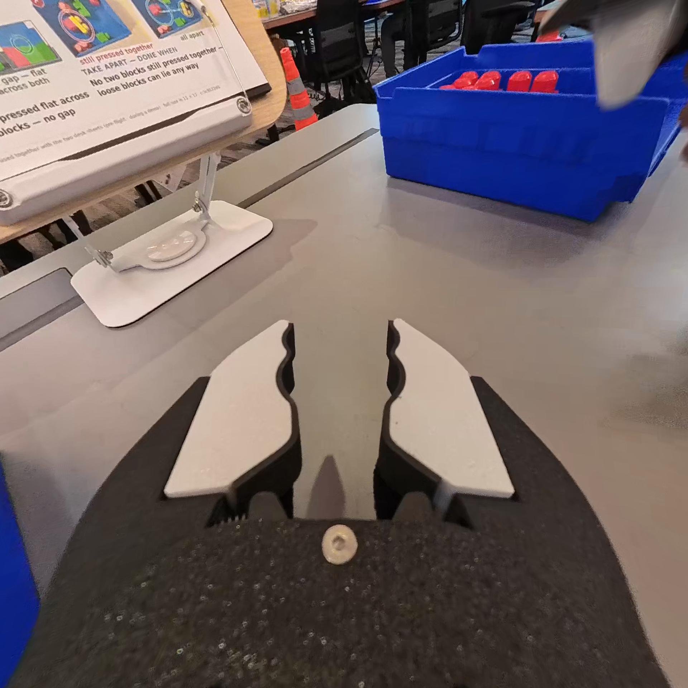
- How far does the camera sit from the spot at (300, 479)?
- 7.1in
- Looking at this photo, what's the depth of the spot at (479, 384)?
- 3.5in
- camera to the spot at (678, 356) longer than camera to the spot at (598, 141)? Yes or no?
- no
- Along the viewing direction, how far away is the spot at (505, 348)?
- 8.6in
